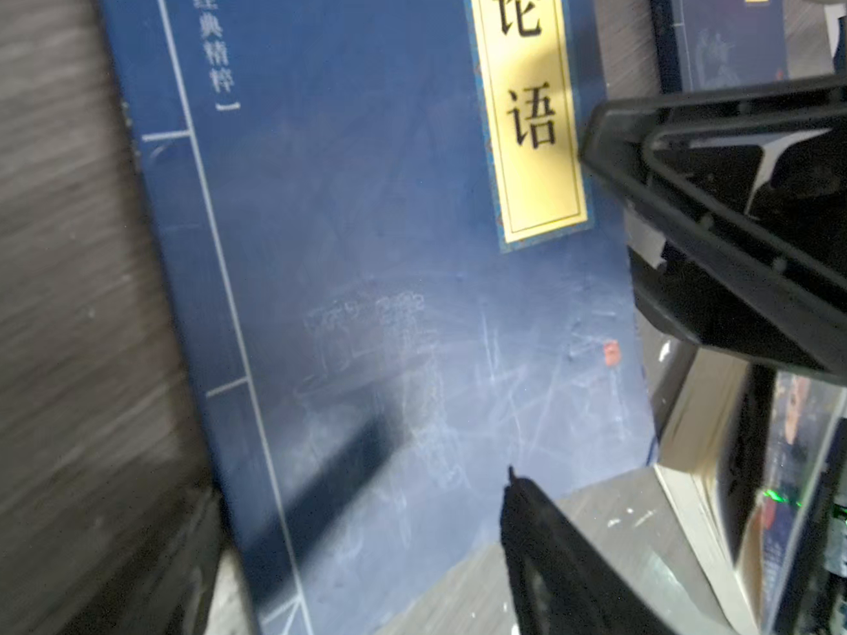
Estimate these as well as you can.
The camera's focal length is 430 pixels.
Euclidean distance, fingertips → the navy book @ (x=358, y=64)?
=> 9.4 centimeters
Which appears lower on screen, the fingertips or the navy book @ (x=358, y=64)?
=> the fingertips
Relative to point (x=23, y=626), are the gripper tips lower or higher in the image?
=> higher
